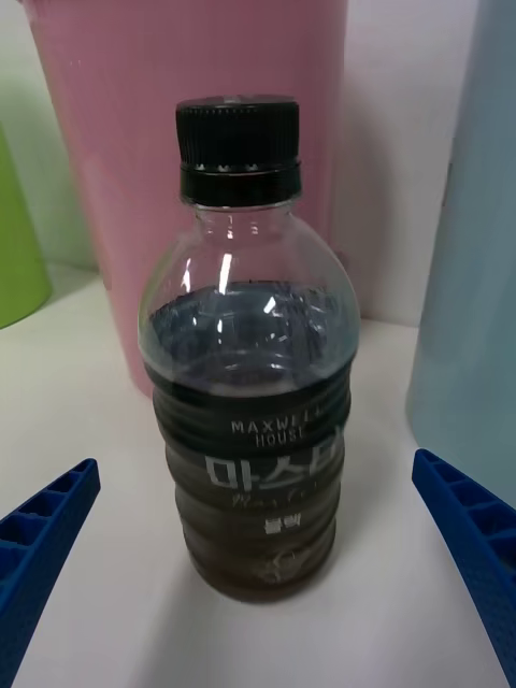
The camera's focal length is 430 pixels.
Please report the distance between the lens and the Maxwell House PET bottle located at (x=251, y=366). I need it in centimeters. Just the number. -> 10.8
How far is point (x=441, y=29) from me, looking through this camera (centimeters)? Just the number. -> 24.9
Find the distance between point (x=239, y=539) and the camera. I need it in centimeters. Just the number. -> 14.6
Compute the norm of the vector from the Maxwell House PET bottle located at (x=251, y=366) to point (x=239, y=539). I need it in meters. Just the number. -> 0.073
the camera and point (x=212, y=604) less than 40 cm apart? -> yep
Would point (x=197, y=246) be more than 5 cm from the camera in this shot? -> yep
